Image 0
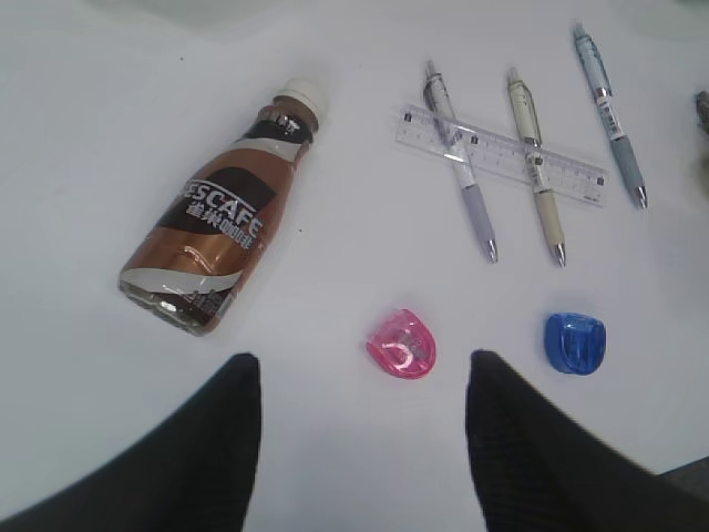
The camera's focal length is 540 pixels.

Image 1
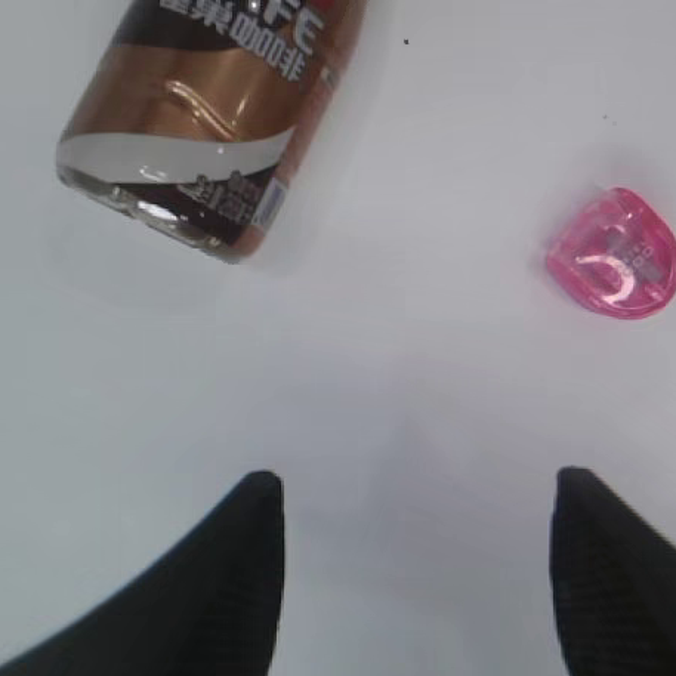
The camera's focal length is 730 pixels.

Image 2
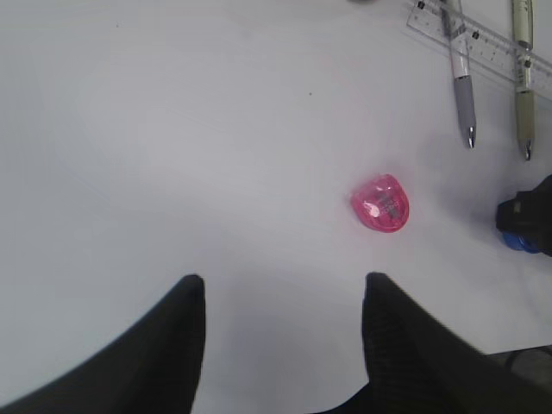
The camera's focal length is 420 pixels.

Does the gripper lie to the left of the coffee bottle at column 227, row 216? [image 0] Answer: Nope.
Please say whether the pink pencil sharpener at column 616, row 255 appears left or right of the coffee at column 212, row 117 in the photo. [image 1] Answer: Right.
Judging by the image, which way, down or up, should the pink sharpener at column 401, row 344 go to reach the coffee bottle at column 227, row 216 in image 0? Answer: Up.
